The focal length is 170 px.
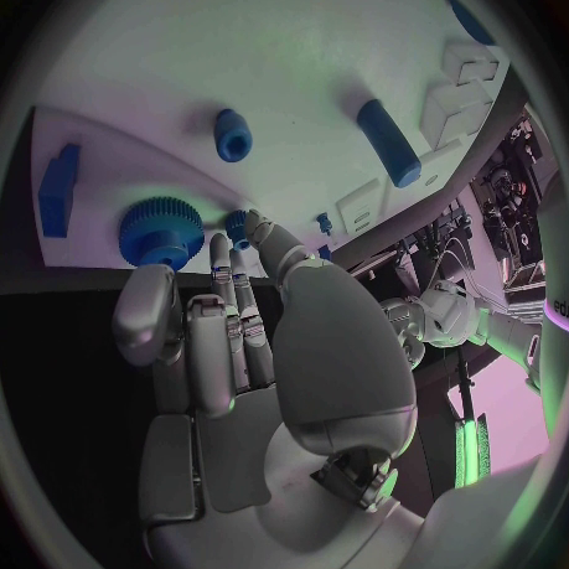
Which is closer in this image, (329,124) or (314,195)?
(329,124)

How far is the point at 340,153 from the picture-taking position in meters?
0.093

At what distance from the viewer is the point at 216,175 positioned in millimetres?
72

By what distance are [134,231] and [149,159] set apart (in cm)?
3.6

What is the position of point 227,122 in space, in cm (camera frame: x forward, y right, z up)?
(4.6, -1.9, 4.5)

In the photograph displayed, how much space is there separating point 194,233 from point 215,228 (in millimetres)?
26

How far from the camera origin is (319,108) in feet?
0.195

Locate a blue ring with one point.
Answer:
(232, 132)

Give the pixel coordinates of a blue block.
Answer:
(57, 190)

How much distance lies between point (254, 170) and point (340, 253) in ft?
1.084

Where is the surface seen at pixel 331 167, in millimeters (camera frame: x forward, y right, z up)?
(108, 34, 68)

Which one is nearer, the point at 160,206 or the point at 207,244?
the point at 160,206

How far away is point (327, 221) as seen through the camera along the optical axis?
0.179 meters

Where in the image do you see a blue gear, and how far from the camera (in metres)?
(160, 232), 0.084 metres

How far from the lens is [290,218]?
16.1 centimetres

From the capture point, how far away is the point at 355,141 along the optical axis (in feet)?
0.281

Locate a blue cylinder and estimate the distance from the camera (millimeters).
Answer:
(391, 141), 58 millimeters

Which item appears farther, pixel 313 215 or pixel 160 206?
pixel 313 215

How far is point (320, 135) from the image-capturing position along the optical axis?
75 mm

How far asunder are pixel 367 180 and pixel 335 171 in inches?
2.26

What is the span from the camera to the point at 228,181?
8.0cm
